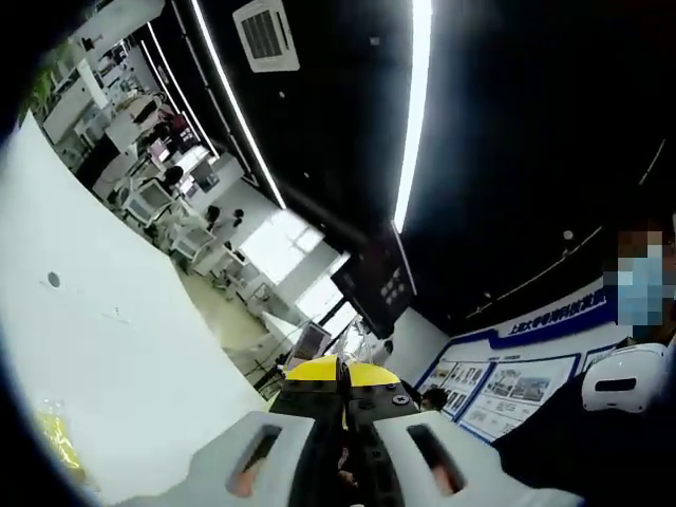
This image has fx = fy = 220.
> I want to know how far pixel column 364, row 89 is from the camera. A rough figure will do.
6 ft.
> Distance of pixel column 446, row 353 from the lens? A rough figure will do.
12 ft.
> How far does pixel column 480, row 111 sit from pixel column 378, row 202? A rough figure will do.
6 ft.
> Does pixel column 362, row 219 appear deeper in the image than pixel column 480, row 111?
Yep.
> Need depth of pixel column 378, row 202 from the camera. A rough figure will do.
10 ft.
